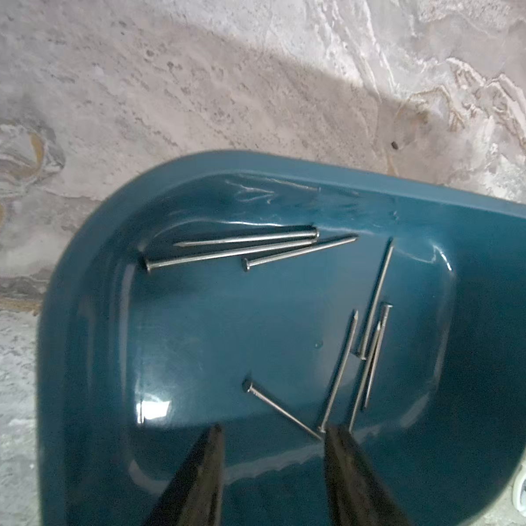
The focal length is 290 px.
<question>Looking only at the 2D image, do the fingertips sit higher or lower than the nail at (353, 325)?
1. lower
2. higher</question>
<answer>1. lower</answer>
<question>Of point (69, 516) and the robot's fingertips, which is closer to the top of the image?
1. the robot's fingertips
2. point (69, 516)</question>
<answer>1. the robot's fingertips</answer>
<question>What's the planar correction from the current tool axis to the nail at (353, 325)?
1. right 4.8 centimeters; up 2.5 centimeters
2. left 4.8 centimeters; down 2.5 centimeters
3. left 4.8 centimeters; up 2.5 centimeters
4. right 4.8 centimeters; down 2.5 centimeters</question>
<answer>4. right 4.8 centimeters; down 2.5 centimeters</answer>
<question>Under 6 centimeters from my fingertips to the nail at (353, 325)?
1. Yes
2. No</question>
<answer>2. No</answer>
